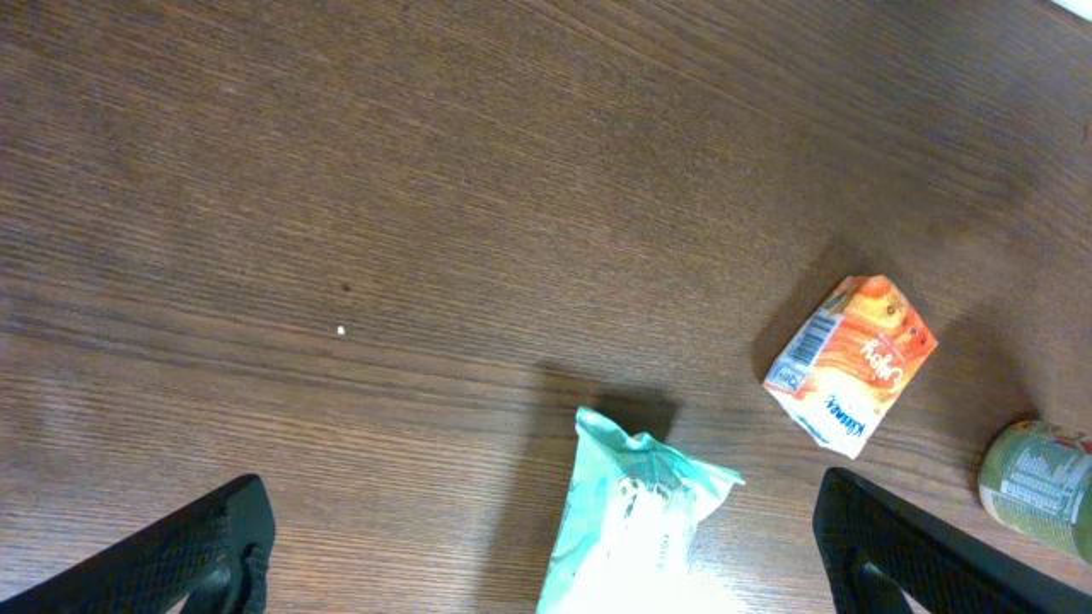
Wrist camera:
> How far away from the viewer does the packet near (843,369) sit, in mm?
Looks like 256 millimetres.
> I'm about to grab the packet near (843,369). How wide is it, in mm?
Something like 57 millimetres.
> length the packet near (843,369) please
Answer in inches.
It's about 3.1 inches long.
